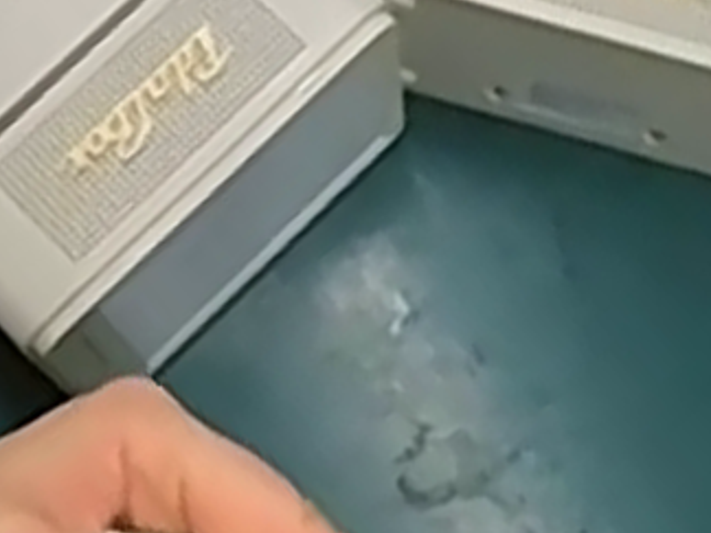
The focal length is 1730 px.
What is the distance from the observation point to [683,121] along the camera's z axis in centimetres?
54.8

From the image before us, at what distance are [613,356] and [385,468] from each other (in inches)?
3.26

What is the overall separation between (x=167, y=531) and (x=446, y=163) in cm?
26.6

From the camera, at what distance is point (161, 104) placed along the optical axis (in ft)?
1.552

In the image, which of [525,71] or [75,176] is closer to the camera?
[75,176]

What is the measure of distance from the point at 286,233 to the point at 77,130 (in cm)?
10.7

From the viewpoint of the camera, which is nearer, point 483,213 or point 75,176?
point 75,176

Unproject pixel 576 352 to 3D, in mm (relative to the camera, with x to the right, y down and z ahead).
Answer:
(72, 28, 566)

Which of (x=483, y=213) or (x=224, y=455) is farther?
(x=483, y=213)

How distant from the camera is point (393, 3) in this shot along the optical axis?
1.616 feet

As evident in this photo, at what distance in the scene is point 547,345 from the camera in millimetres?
568

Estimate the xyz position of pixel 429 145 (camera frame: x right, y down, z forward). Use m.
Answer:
(0.025, -0.040, 0.585)

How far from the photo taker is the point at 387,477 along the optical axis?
55.6cm

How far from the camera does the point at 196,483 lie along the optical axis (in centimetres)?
34.2

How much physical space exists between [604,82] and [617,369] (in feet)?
0.307

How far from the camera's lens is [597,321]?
1.861 feet

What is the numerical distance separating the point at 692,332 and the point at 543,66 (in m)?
0.100

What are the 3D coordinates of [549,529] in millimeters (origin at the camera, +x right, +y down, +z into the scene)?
(62, 84, 548)

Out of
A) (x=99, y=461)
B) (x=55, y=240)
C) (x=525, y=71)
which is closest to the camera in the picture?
(x=99, y=461)

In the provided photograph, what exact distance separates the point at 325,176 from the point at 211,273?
0.048m

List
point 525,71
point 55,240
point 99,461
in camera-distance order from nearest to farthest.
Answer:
point 99,461 → point 55,240 → point 525,71

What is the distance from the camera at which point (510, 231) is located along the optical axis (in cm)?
58.1

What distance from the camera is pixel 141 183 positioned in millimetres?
469
